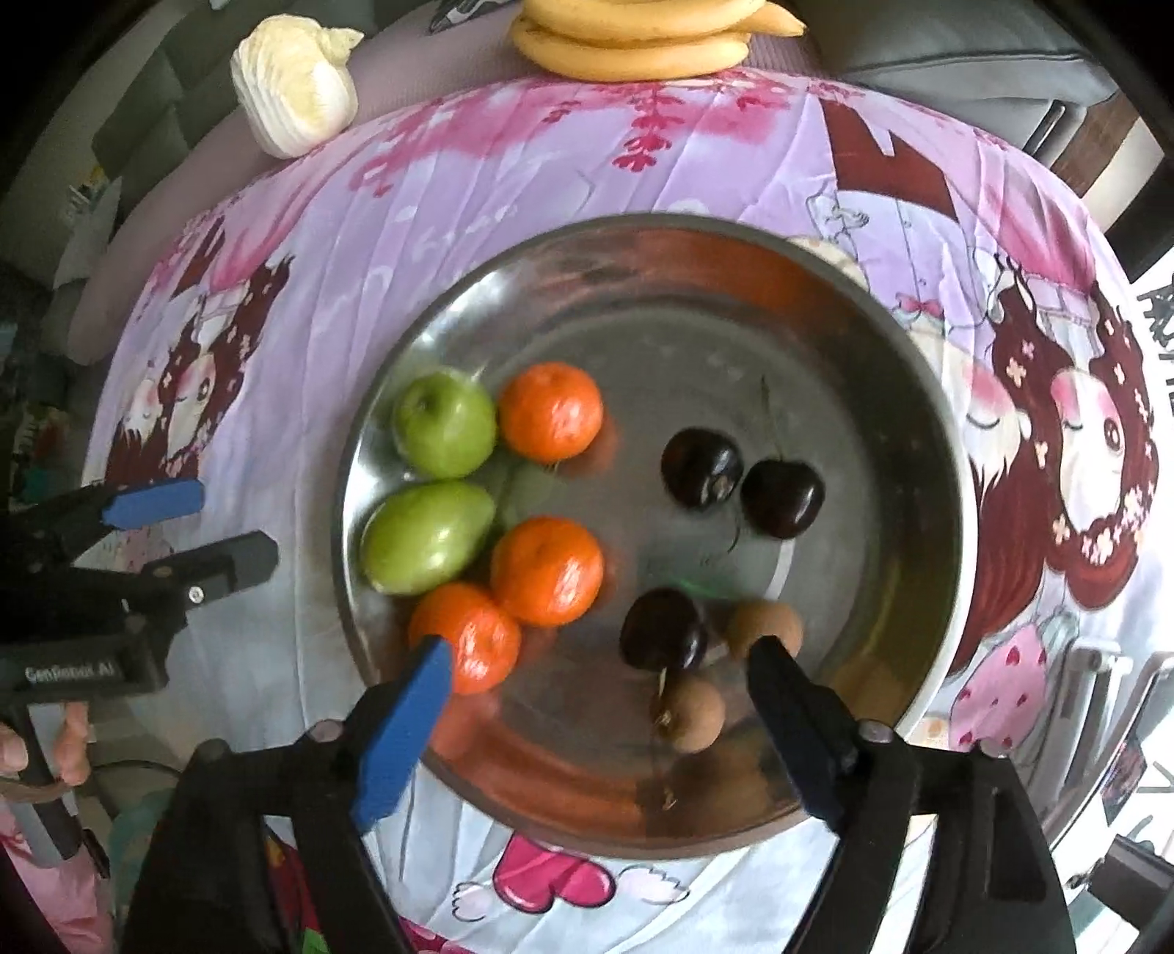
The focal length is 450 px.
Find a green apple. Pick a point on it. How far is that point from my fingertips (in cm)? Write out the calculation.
Where the fingertips would meet: pixel (598, 638), depth ≈ 12.9 cm
Green apple: pixel (442, 419), depth ≈ 13.3 cm
Ahead = object depth − fingertip depth = 13.3 − 12.9 = 0.4 cm
Right of the fingertips ≈ -4.8 cm
Down from the fingertips ≈ -6.6 cm
Distance = √(ahead² + right² + down²) = √(0.4² + (-4.8)² + (-6.6)²) = 8.2 cm
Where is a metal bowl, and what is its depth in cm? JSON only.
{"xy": [706, 323], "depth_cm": 16.6}
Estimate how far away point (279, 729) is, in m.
0.18
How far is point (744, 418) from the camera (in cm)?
16.1
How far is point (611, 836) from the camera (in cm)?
12.4
